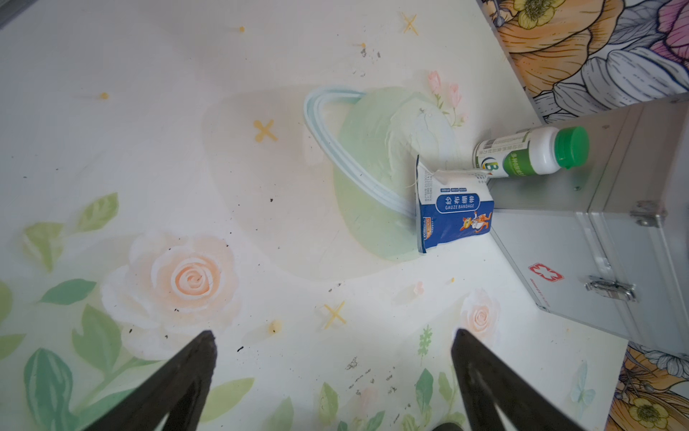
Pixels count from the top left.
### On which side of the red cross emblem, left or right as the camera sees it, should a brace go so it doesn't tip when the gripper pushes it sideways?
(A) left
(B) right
(B) right

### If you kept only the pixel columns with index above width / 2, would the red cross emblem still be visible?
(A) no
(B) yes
(B) yes

